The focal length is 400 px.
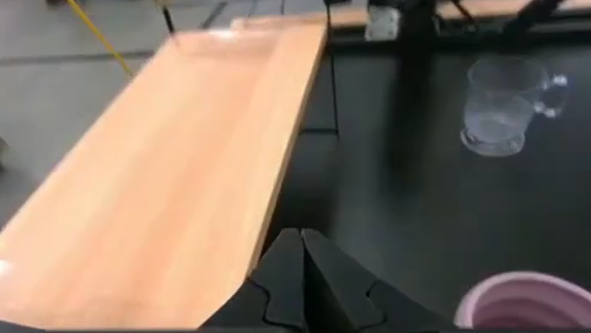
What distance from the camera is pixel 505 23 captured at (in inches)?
25.90

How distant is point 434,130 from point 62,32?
3.937 metres

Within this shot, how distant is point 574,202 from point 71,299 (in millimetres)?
451

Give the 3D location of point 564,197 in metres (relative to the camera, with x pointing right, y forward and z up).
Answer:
(0.269, 0.417, -0.031)

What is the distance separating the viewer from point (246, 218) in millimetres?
254

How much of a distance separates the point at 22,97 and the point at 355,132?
2.936 meters

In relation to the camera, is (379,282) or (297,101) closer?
(379,282)

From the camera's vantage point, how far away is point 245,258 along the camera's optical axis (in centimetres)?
22.9

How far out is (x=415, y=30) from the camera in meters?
0.674

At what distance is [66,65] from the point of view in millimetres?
2921

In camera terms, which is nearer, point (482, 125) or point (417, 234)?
point (417, 234)

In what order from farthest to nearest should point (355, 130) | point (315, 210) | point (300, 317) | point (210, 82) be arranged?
point (355, 130) > point (315, 210) > point (210, 82) > point (300, 317)

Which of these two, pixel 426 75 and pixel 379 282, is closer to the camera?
pixel 379 282

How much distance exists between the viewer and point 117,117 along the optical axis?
0.376m

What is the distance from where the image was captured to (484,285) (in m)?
0.247

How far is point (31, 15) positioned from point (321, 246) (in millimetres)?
5068

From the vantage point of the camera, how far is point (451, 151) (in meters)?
0.489

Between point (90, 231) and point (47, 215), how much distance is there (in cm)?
4.9

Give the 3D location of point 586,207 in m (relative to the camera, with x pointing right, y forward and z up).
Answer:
(0.281, 0.404, -0.040)

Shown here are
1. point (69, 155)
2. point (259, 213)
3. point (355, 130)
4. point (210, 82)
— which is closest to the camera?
point (259, 213)

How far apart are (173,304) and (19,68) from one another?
3659 millimetres

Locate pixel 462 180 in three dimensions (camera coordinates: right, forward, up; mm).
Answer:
(183, 453, -15)

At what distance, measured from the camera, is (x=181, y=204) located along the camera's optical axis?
0.891 ft
